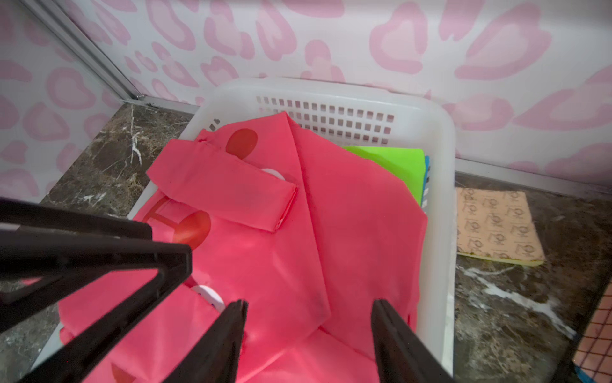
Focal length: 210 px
1. How much should the end effector move right or left, up or down, and forward or back to get to the green sheet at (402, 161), in cm? Use a full sentence.
The fingertips need to go 8.2 cm right, 2.9 cm up and 10.9 cm forward.
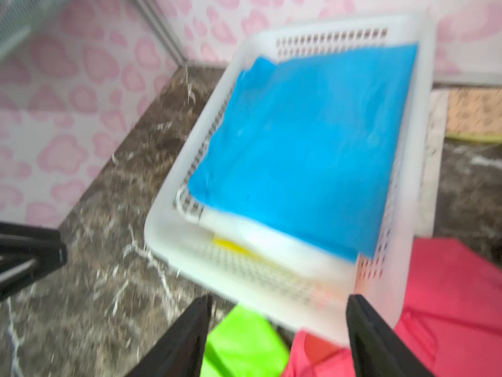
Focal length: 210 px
2. How much should the end effector move right or left, up or down, and forward or back to get to the fabric at (294, 168), in cm? Use a full sentence.
The fingertips need to go 2.0 cm right, 0.7 cm up and 14.4 cm forward.
